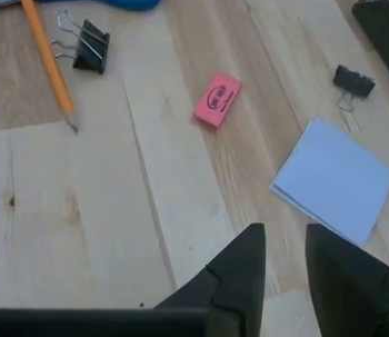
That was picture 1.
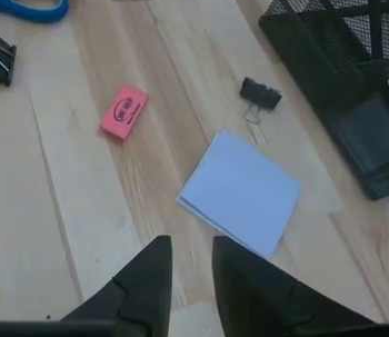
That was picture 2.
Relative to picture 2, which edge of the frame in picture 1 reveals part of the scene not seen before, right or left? Left
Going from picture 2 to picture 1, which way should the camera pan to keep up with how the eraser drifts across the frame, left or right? Right
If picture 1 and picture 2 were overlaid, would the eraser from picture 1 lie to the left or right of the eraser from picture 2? Right
